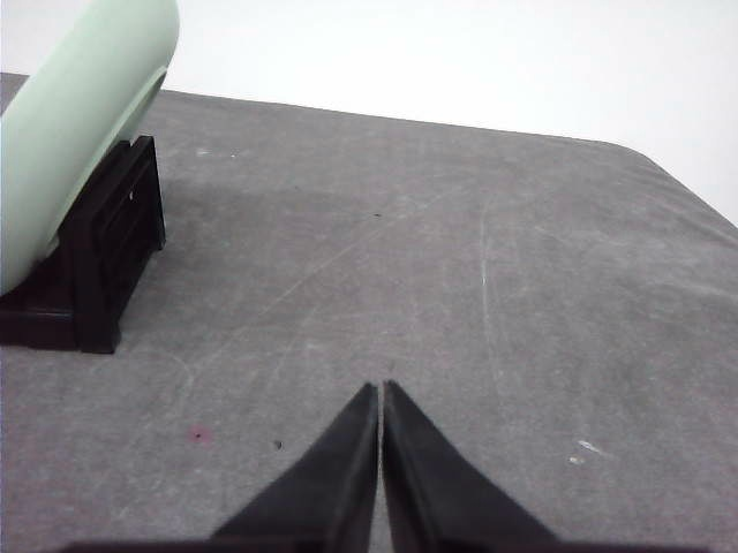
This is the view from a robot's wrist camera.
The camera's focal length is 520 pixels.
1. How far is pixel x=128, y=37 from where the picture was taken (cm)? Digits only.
21.7
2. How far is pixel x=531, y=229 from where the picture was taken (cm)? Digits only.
47.5
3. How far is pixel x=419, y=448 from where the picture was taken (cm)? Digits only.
9.0
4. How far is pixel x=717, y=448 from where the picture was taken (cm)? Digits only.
28.2
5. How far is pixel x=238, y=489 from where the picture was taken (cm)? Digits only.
22.5
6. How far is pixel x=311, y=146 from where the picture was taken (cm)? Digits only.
58.0
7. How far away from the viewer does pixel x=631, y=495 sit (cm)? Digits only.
24.9
